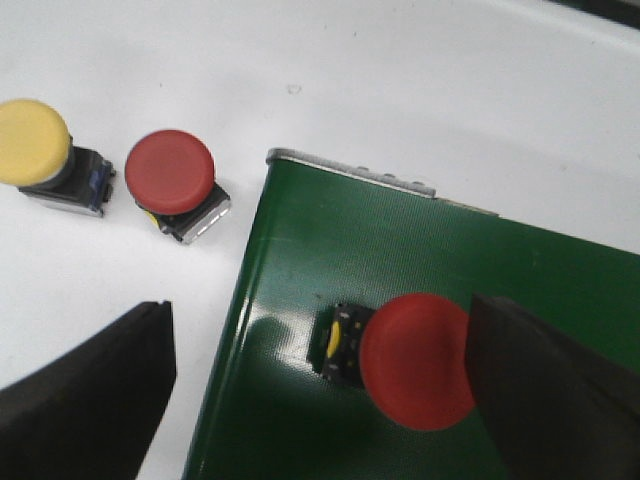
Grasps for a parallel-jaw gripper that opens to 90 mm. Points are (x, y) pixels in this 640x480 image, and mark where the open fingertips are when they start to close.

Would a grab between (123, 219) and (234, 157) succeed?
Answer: Yes

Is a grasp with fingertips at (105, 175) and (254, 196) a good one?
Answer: Yes

